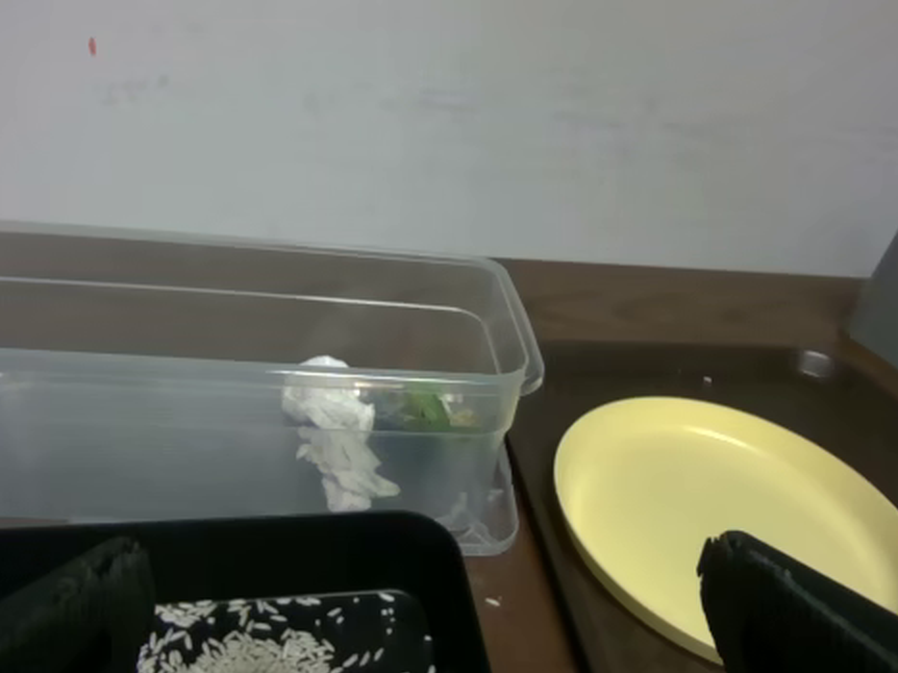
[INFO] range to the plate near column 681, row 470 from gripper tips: 0.31 m.
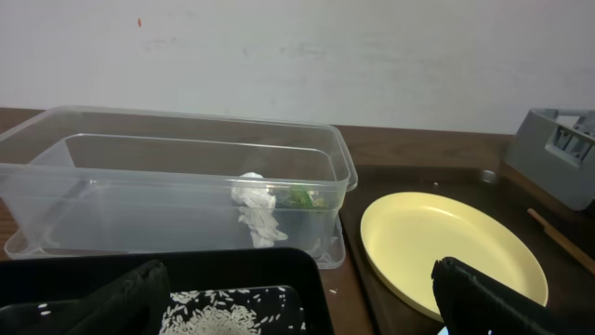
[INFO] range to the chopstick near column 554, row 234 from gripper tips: 0.43 m.
